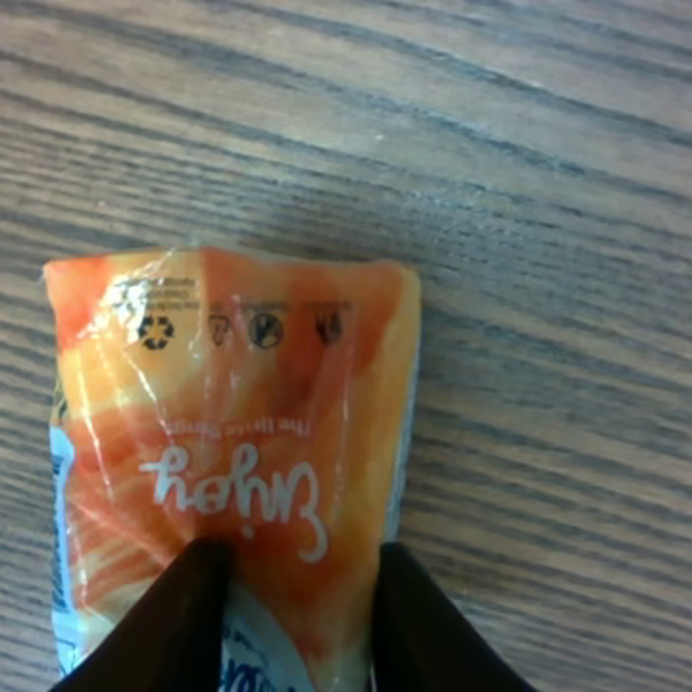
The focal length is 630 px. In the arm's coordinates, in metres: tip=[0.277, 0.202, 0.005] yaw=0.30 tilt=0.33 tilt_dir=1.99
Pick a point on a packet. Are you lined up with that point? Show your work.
Packet: pixel (237, 354)
Spot straight below the gripper: (300, 572)
Gap right in the image ≈ -0.008 m
Gap up in the image ≈ 0.034 m
Image right, in the arm's axes = (cos(yaw), sin(yaw)) = (cos(0.30), sin(0.30)) = (0.955, 0.296)
Image up, in the arm's axes = (-sin(yaw), cos(yaw)) = (-0.296, 0.955)
Move = gap right · image right + gap up · image up = -0.008 · (0.955, 0.296) + 0.034 · (-0.296, 0.955) = (-0.018, 0.030) m
Target = tip + move = (0.277, 0.202) + (-0.018, 0.030) = (0.259, 0.232) m
Distance to move = √((-0.018)² + 0.030²) = 0.035 m
Lined up (within 0.02 m)? 0.035 ≥ 0.02, so no
